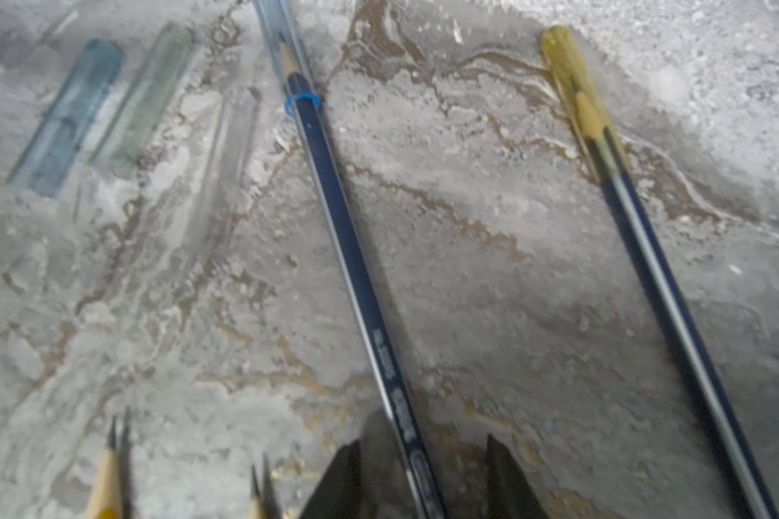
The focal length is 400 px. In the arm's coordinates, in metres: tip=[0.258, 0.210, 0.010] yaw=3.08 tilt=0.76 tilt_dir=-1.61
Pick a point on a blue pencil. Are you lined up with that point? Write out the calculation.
Blue pencil: at (343, 239)
Going straight down, the gripper lands at: (429, 471)
Offset right in the picture ≈ -0.023 m
Offset up in the picture ≈ 0.054 m
Picture right, in the arm's axes = (cos(yaw), sin(yaw)) = (cos(3.08), sin(3.08)) = (-0.998, 0.062)
Picture up, in the arm's axes = (-sin(yaw), cos(yaw)) = (-0.062, -0.998)
Move = offset right * picture right + offset up * picture up = -0.023 * (-0.998, 0.062) + 0.054 * (-0.062, -0.998) = (0.020, -0.055) m
New position = tip + move = (0.258, 0.210) + (0.020, -0.055) = (0.278, 0.155) m
Length of the move = sqrt(0.020^2 + (-0.055)^2) = 0.059 m
Lined up (within 0.02 m)? 0.059 >= 0.02, so no
